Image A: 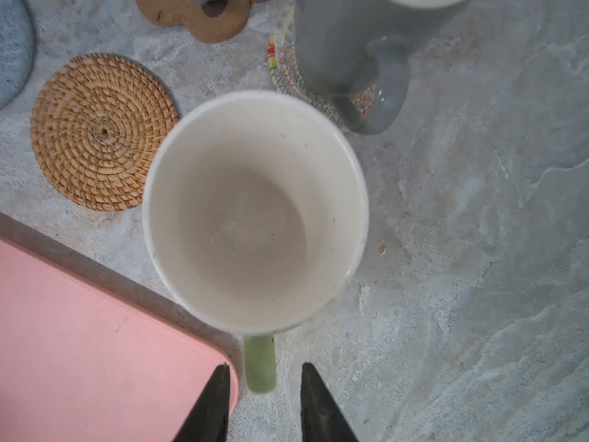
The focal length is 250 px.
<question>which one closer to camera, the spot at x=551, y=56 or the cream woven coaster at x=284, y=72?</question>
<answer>The cream woven coaster at x=284, y=72</answer>
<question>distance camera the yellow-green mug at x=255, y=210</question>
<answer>Approximately 18.9 cm</answer>
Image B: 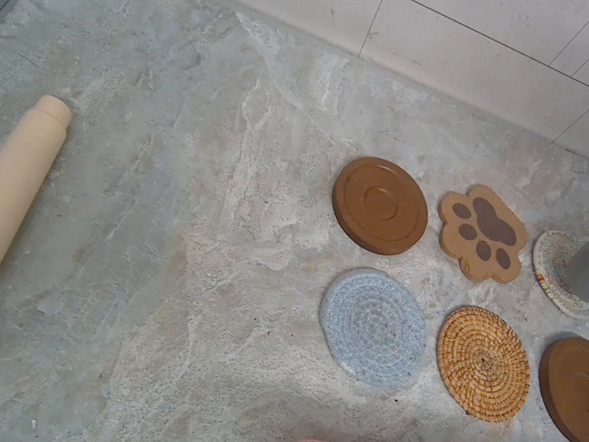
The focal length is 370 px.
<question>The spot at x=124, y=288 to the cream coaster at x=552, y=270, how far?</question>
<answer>Approximately 46.6 cm</answer>
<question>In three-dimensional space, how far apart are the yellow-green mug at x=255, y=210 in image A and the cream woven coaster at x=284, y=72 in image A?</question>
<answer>Approximately 10.3 cm</answer>
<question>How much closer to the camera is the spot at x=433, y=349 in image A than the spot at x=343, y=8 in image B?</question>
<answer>27.9 cm</answer>
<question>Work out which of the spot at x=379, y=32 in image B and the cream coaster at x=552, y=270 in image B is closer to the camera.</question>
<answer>The cream coaster at x=552, y=270 in image B</answer>
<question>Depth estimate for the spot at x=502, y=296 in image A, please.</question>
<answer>Approximately 24.7 cm</answer>
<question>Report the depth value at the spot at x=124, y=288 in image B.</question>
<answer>Approximately 31.0 cm</answer>
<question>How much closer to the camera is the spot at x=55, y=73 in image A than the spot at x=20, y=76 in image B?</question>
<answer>21.8 cm</answer>
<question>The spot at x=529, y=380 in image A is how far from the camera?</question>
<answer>Approximately 25.2 cm</answer>
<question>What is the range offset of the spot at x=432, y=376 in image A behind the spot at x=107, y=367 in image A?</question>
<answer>Approximately 6.2 cm</answer>
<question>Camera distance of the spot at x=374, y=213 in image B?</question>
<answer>Approximately 39.8 cm</answer>
